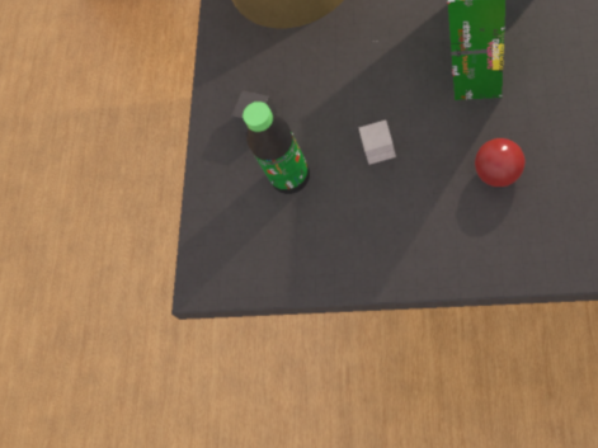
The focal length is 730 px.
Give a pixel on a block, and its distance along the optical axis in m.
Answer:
[377,142], 0.892 m

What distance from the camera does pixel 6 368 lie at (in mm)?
1889

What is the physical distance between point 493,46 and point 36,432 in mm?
1488

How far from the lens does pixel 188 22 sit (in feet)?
7.21

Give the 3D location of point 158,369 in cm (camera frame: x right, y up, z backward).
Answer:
(-34.4, -35.7, -179.1)

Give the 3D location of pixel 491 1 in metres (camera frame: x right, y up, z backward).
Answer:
(0.200, 0.230, -0.752)

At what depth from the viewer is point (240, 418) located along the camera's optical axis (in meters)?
1.70

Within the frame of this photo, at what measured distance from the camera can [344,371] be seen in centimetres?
168.1

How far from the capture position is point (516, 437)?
5.052 feet

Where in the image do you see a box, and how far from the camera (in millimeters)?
(476, 3), 756 millimeters

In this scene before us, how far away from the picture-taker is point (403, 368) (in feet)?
5.42

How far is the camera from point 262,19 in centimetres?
103.2

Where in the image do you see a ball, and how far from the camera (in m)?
(499, 163), 0.824 m

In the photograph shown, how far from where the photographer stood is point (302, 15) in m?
1.01
